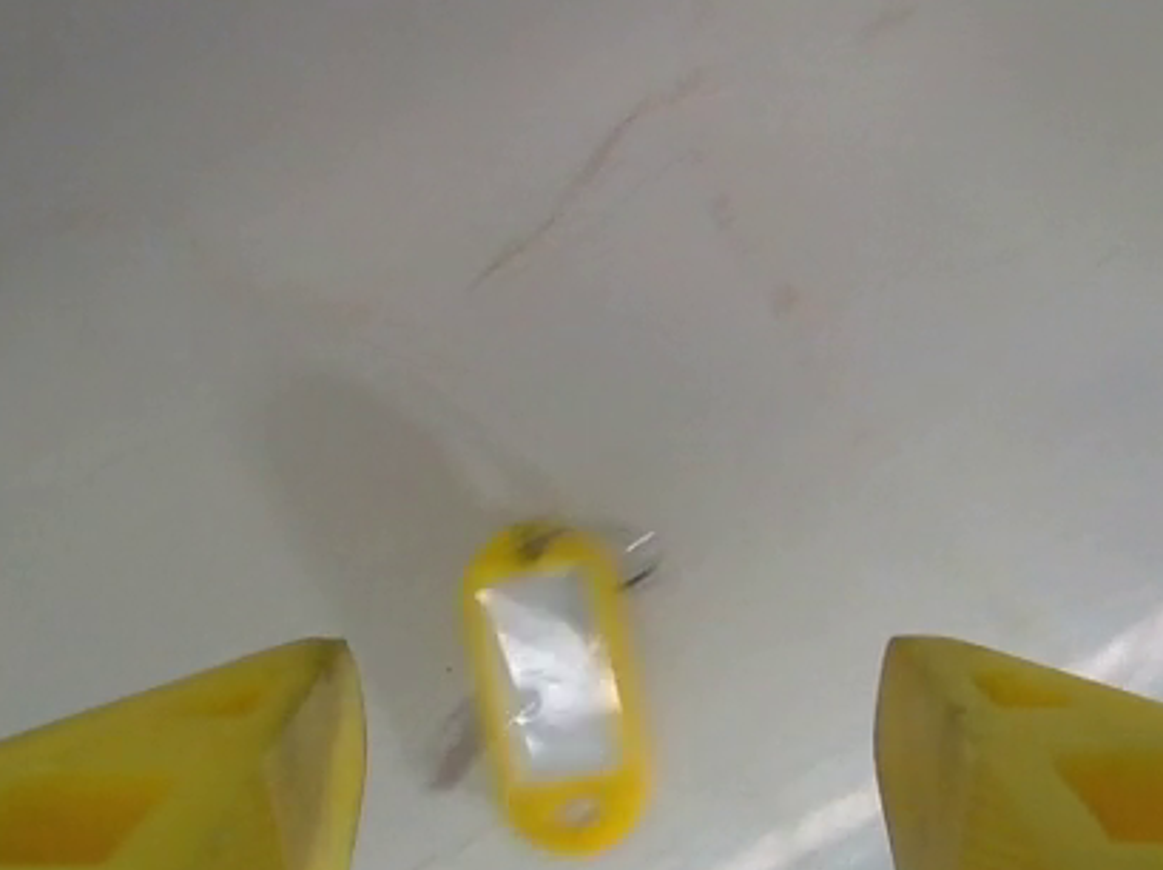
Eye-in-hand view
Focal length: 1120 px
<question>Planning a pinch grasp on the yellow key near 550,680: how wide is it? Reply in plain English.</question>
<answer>The yellow key near 550,680 measures 24 mm across.</answer>
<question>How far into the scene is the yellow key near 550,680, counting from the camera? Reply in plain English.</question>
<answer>Relative to the camera, the yellow key near 550,680 sits at a depth of 160 mm.</answer>
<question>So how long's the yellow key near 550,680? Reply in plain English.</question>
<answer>The longest measurement of the yellow key near 550,680 is around 46 mm.</answer>
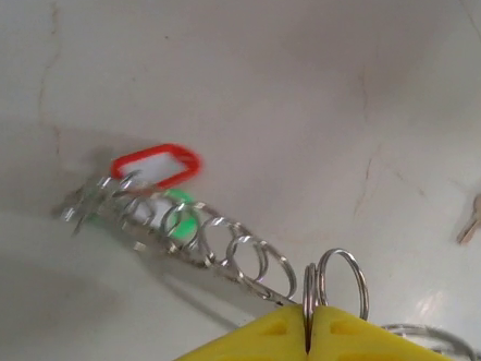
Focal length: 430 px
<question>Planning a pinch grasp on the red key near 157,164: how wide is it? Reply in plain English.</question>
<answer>The red key near 157,164 measures 19 mm across.</answer>
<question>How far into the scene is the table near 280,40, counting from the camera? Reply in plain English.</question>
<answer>Relative to the camera, the table near 280,40 sits at a depth of 245 mm.</answer>
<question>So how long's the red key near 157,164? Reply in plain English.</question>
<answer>The longest measurement of the red key near 157,164 is around 38 mm.</answer>
